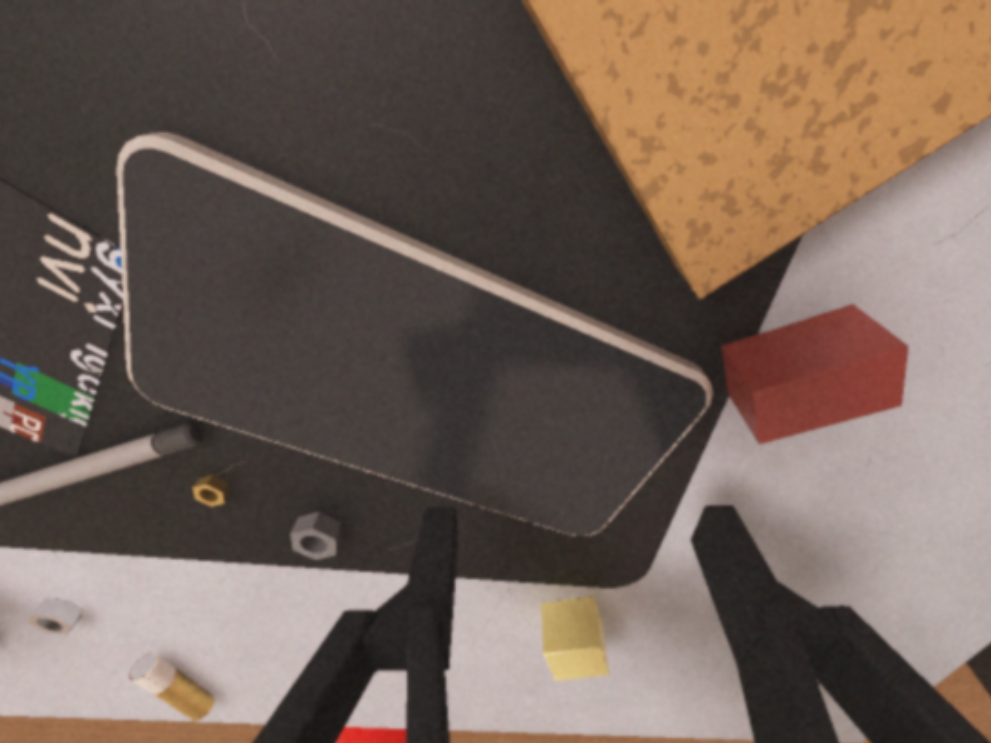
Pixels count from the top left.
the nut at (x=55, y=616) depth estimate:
21.9 centimeters
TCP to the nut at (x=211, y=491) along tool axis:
3.1 centimeters
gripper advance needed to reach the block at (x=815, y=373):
0.6 centimeters
